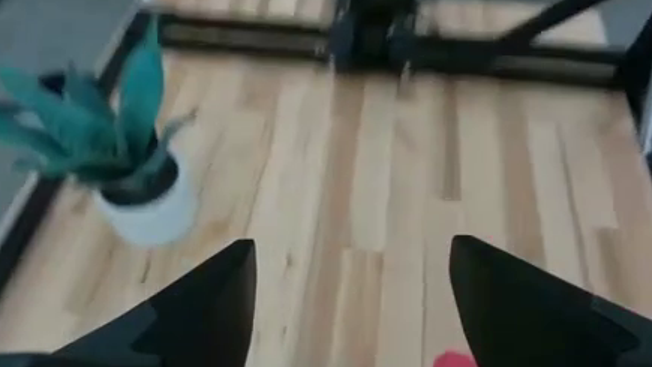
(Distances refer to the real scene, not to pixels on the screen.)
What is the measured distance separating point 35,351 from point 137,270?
0.401 ft

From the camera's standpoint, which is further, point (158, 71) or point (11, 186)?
point (11, 186)

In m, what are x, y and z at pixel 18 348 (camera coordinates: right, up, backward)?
(-0.308, -0.165, -0.473)

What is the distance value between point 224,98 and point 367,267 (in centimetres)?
31.9

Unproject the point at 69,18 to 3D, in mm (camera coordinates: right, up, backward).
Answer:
(-1175, 755, -2145)

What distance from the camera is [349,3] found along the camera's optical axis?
0.653 m

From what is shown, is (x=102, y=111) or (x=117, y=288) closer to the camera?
(x=102, y=111)

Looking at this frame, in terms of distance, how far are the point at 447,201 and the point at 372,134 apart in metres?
0.134

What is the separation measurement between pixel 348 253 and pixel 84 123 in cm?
30.1

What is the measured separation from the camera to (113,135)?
1.459 ft

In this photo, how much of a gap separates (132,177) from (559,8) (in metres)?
0.545

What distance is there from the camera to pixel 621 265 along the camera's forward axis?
0.545 metres

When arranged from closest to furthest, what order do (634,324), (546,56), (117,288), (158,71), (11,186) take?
(634,324)
(158,71)
(117,288)
(546,56)
(11,186)

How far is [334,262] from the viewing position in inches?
21.17

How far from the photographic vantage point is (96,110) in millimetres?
447

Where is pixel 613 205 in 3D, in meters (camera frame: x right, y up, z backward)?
(0.343, -0.027, -0.591)

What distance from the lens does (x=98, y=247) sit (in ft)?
1.771

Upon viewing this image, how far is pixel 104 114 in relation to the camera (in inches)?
17.64

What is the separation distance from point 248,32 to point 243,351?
71.4 cm

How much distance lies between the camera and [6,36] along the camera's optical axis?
2069 mm

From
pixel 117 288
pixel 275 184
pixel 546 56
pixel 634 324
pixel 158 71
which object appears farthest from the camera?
pixel 546 56

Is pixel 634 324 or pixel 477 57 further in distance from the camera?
pixel 477 57

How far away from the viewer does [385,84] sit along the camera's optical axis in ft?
2.304
